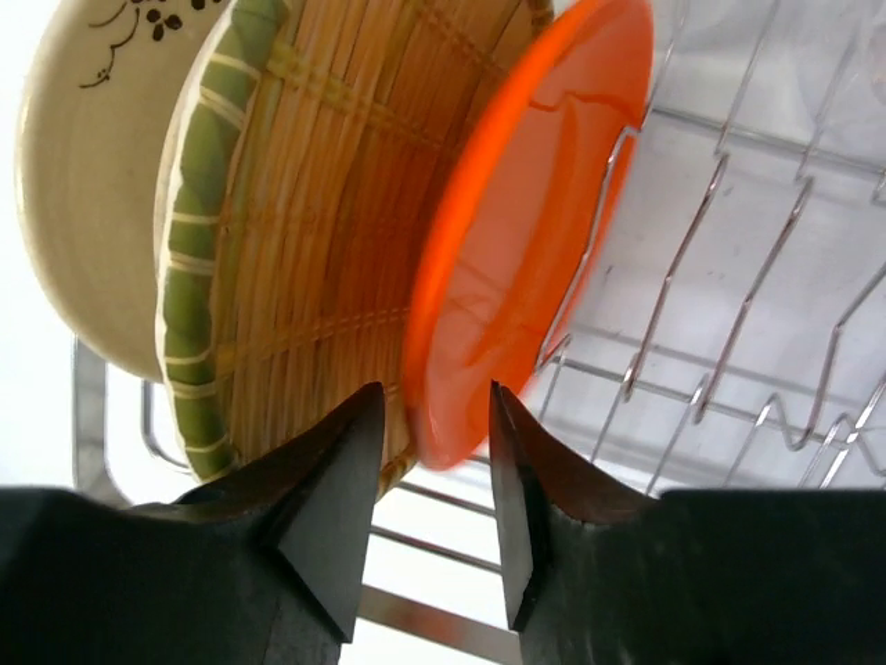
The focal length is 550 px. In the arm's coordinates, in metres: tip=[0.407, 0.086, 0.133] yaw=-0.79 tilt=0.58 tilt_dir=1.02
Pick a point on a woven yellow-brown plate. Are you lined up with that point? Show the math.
Woven yellow-brown plate: at (327, 123)
Where the gripper would land: (434, 397)
Error right in the picture ≈ -0.017 m
Error up in the picture ≈ 0.070 m
Picture right, in the arm's axes = (cos(yaw), sin(yaw)) = (cos(-0.79), sin(-0.79)) = (0.704, -0.710)
Picture up, in the arm's axes = (-sin(yaw), cos(yaw)) = (0.710, 0.704)
Move = error right × picture right + error up × picture up = -0.017 × (0.704, -0.710) + 0.070 × (0.710, 0.704) = (0.038, 0.061) m
Goal = tip + move = (0.407, 0.086) + (0.038, 0.061) = (0.445, 0.147) m
Length of the move = √(0.038² + 0.061²) = 0.072 m
Lined up (within 0.02 m)? 0.072 ≥ 0.02, so no
